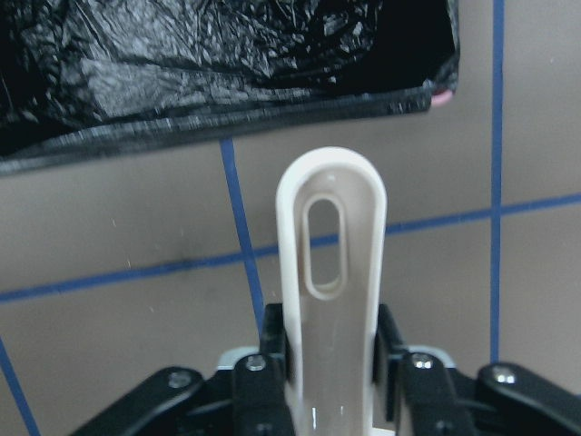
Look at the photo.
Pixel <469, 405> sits 0.08 meters from the camera.
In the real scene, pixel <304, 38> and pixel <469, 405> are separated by 0.30 meters, point to point.
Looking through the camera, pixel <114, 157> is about 0.35 meters away.
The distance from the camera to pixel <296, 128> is 0.36 meters.
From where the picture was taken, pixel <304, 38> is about 0.33 meters away.
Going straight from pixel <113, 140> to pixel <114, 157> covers 0.02 meters.
